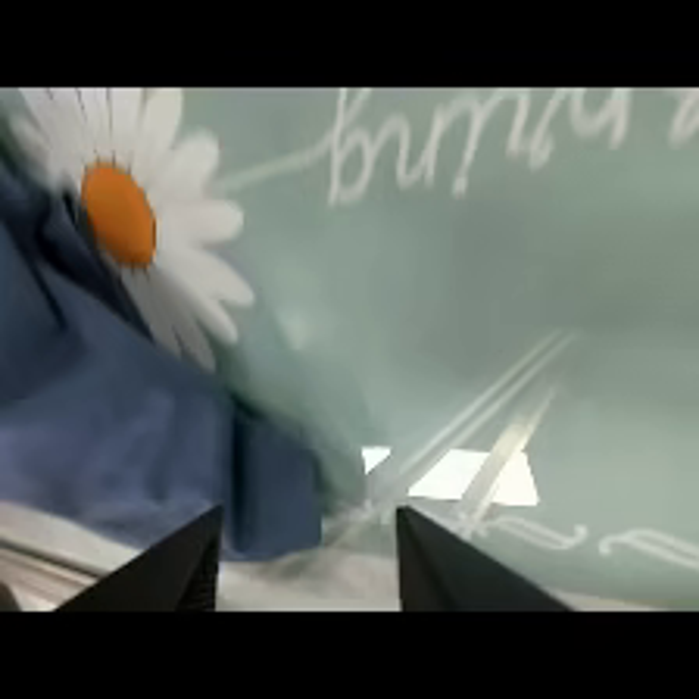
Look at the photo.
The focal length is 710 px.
The distance between the camera and the surface at 179,572 comes out to 14.9 cm.
Between the surface at 182,544 and the surface at 107,588, the one that comes first in depth is the surface at 107,588.
The range from the camera to the surface at 138,581 is 14.1 cm.
From the surface at 107,588 to the surface at 182,544 it is 2.7 cm.
The surface at 138,581 and the surface at 179,572 sit about 1.0 cm from each other.
